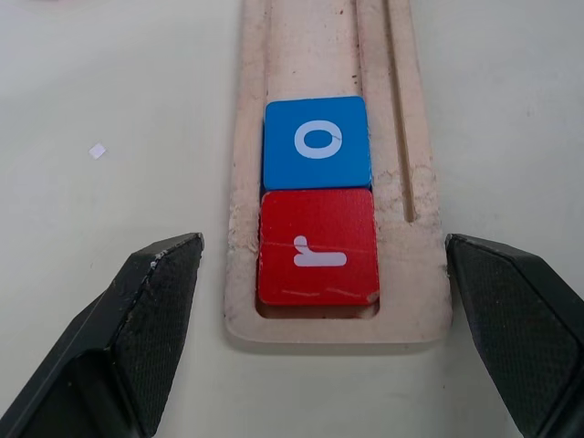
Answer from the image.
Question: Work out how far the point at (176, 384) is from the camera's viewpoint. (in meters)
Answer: Estimated at 0.091 m.

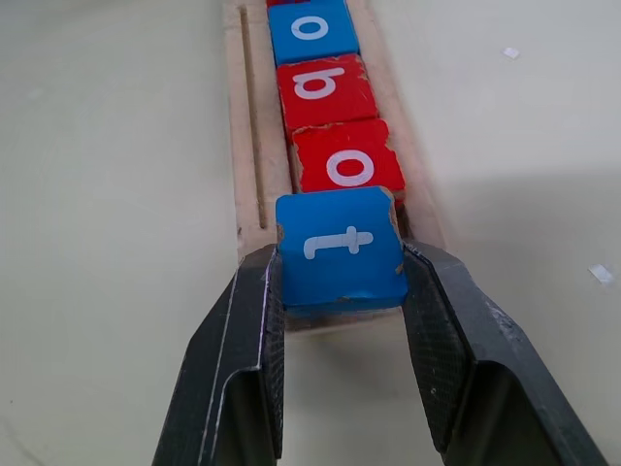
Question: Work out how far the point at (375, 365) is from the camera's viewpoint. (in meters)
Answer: Estimated at 0.092 m.

